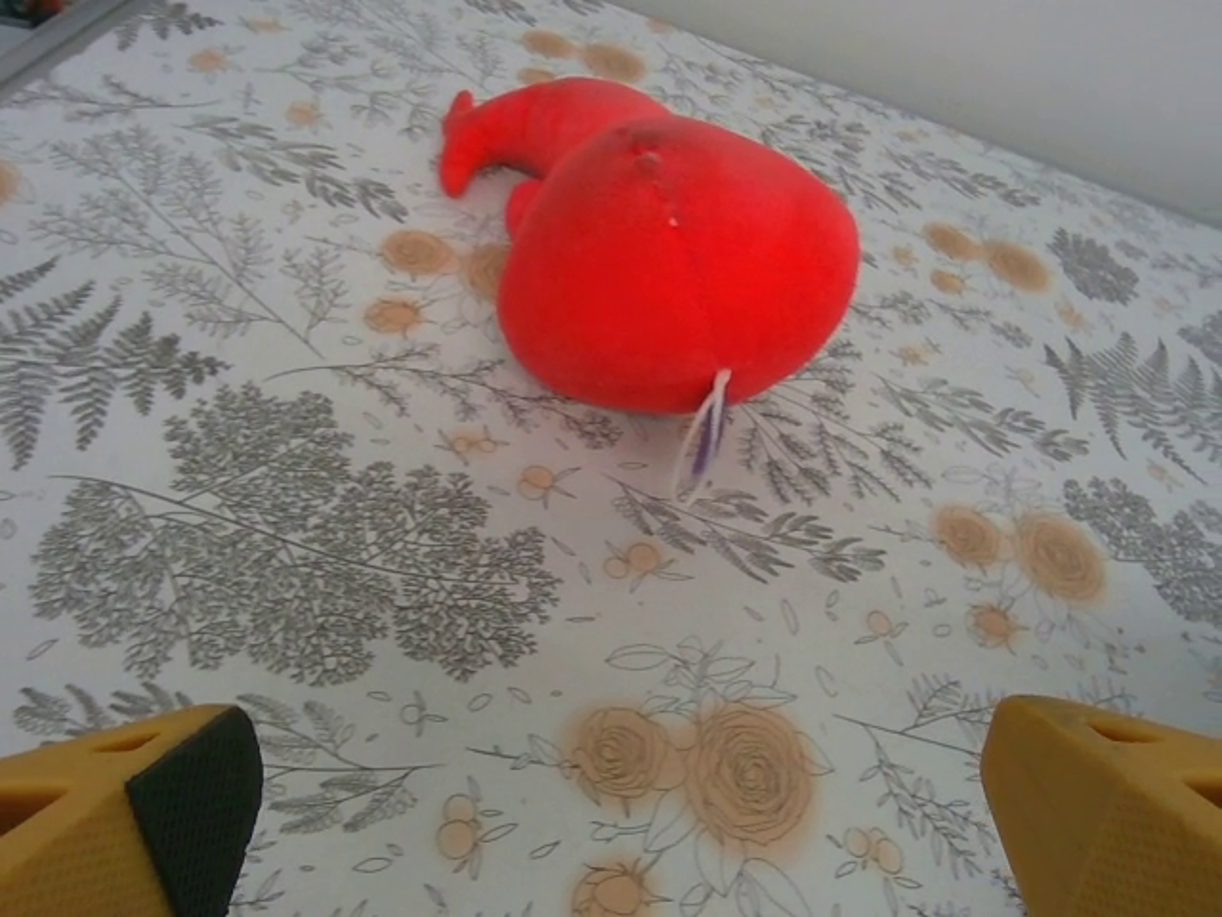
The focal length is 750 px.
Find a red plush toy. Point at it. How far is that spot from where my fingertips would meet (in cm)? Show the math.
Where the fingertips would meet: at (618, 738), depth ~ 9.3 cm
Red plush toy: at (680, 272), depth ~ 22.7 cm
Forward = object depth - fingertip depth = 22.7 - 9.3 = 13.4 cm
Right of the fingertips ~ 2.2 cm
Down from the fingertips ~ -9.1 cm
Distance = sqrt(forward**2 + right**2 + down**2) = sqrt(13.4**2 + 2.2**2 + (-9.1)**2) = 16.3 cm
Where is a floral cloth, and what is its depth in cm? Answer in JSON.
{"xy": [541, 686], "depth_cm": 23.4}
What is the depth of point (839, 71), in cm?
54.3
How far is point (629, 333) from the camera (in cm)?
23.7
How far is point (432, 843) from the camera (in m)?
0.204
